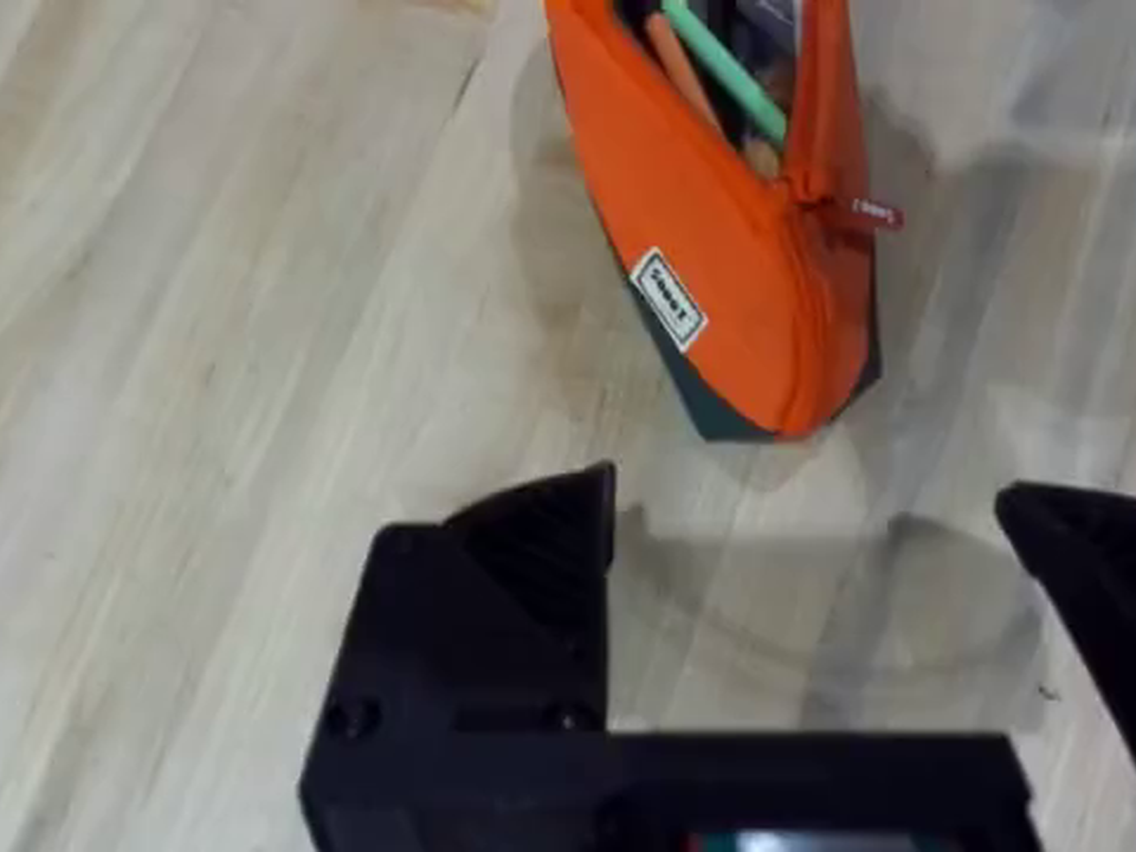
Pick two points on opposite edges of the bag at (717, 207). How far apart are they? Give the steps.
True size ≈ 9.7 cm
Edges: (609, 234), (866, 171)
Apparent size = √((866 - 609)² + (234 - 171)²) = 265 px
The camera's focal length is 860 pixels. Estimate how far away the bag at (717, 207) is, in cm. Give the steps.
Distance = focal length · true size / apparent size = 860 · 9.7 / 265 = 31.5 cm
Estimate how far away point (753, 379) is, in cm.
30.9
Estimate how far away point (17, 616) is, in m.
0.367
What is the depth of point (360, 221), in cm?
39.0
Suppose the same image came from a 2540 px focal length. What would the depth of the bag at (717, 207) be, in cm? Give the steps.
Distance = focal length · true size / apparent size = 2540 · 9.7 / 265 = 93.0 cm
